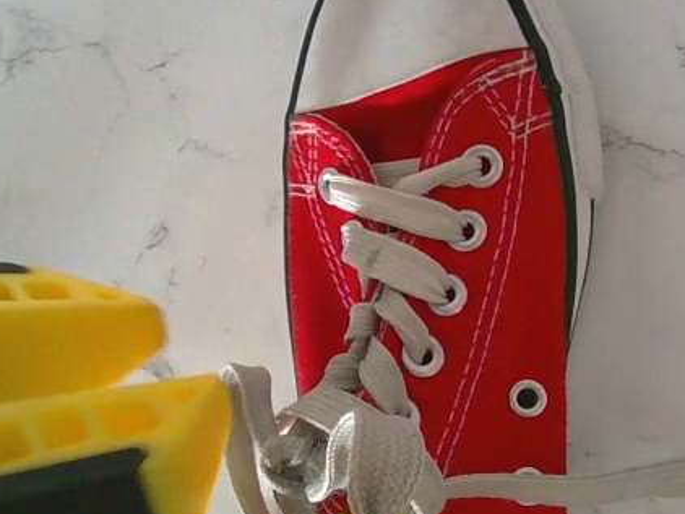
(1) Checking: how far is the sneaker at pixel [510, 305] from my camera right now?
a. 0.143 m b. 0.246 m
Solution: a. 0.143 m
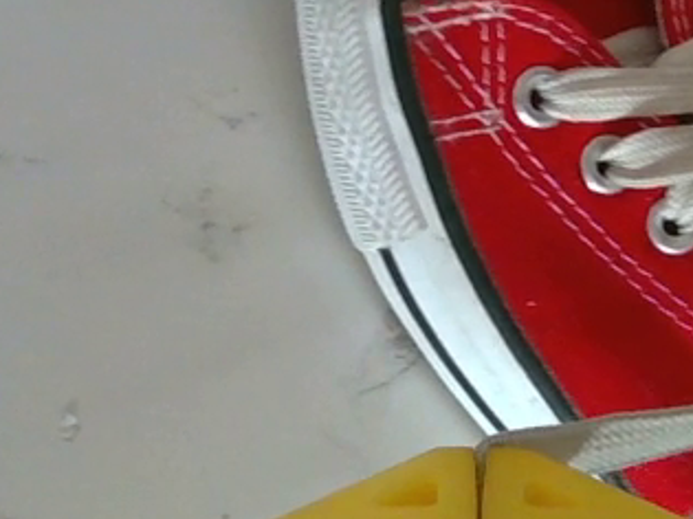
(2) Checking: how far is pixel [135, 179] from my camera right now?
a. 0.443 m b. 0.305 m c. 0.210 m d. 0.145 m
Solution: d. 0.145 m
